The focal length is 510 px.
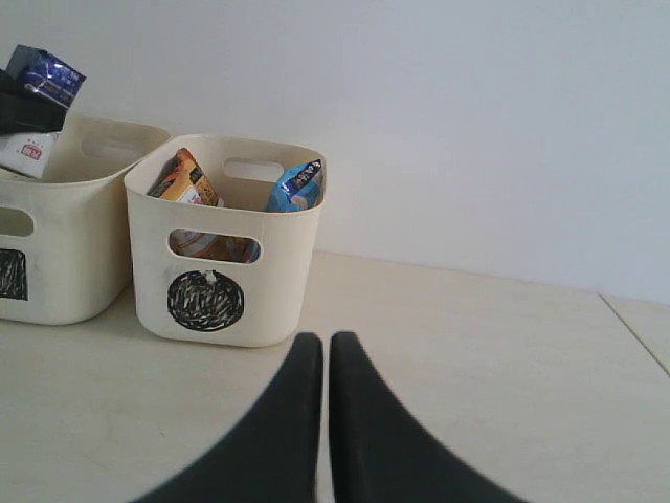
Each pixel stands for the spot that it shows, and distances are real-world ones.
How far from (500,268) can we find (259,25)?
0.439 m

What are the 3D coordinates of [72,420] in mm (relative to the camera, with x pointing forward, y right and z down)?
(381, -190, 140)

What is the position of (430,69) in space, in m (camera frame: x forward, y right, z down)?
(0.605, 0.114, -0.187)

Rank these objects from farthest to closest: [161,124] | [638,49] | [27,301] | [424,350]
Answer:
[161,124], [638,49], [424,350], [27,301]

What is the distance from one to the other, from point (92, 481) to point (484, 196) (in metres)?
0.521

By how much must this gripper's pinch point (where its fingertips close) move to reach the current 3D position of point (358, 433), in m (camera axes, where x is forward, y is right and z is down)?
(-0.044, 0.004, -0.002)

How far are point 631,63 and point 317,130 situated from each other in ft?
1.202

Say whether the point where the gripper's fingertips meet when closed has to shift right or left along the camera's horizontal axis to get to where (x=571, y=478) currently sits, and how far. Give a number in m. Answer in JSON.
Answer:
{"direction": "right", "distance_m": 0.180}

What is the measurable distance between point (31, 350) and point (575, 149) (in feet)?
2.021

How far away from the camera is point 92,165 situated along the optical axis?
2.164 feet

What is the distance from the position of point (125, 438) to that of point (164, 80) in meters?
0.425

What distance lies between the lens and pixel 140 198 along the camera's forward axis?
1.387 feet

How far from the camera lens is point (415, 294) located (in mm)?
632

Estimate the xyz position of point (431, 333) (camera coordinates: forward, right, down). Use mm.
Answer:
(554, 106, 111)

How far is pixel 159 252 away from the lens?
440 millimetres

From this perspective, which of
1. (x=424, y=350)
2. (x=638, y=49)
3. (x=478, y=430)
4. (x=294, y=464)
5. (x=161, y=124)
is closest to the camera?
(x=294, y=464)

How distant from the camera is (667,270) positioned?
2.254 feet

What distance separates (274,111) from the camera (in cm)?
63.9

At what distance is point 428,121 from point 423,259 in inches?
7.45

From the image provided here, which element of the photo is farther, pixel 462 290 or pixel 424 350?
pixel 462 290

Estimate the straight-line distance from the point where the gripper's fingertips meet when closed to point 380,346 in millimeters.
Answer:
410

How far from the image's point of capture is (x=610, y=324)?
0.629 meters

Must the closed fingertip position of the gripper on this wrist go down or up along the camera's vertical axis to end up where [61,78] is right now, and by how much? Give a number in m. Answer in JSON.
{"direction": "up", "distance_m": 0.150}

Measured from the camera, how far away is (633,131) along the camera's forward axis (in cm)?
61.8

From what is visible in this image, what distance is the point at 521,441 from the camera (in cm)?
42.2

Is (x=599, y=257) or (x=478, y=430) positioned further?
(x=599, y=257)
